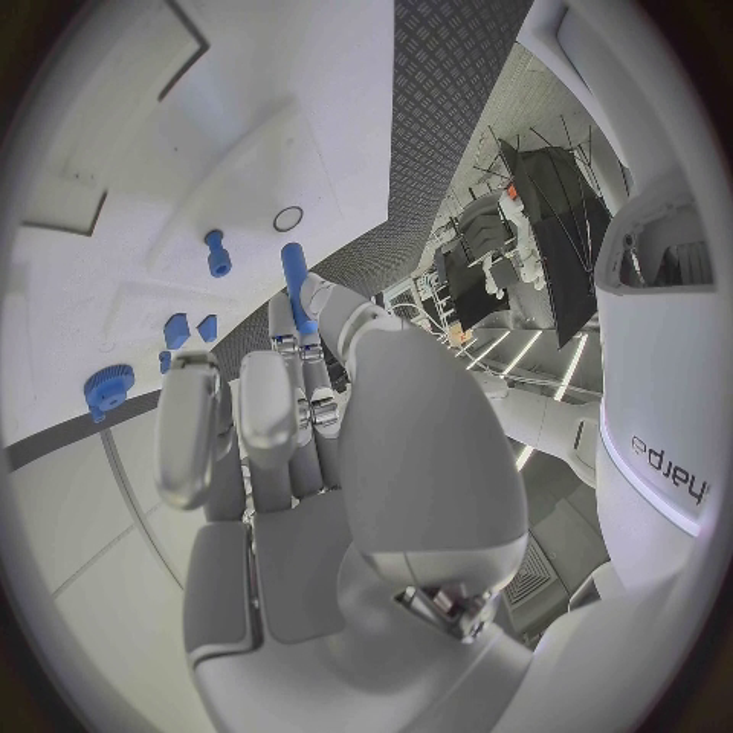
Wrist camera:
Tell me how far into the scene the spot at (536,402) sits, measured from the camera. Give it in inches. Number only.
13.2
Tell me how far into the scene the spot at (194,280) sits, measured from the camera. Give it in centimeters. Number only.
11.4
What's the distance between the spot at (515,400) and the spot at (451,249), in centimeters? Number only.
217.8
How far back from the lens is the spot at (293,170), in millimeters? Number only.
92
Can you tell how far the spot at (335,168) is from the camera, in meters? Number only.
0.108
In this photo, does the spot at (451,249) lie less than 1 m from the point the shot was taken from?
No.
